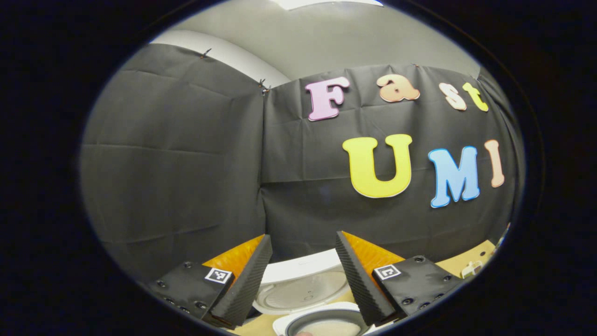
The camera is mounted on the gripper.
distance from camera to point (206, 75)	66 cm
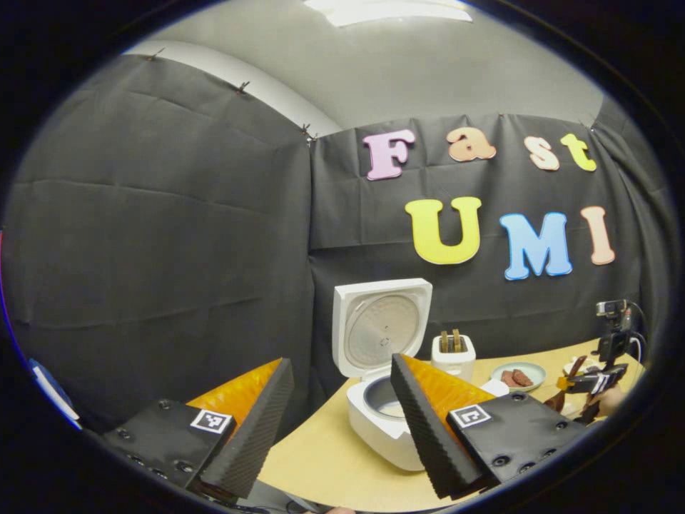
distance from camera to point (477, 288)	89 cm
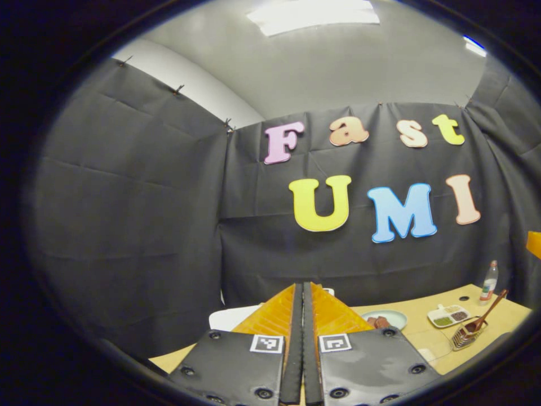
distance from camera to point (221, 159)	151 cm
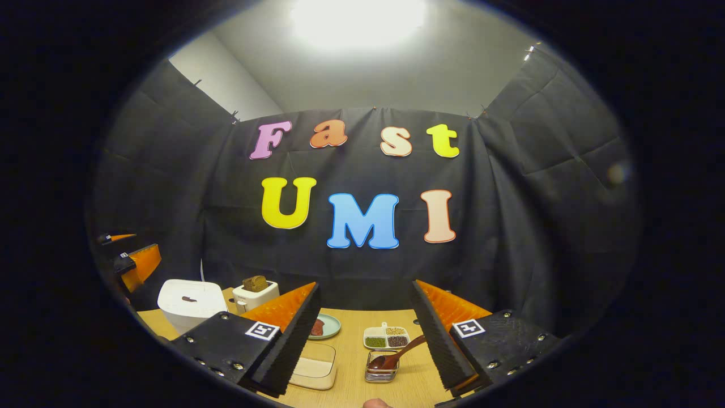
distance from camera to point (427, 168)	95 cm
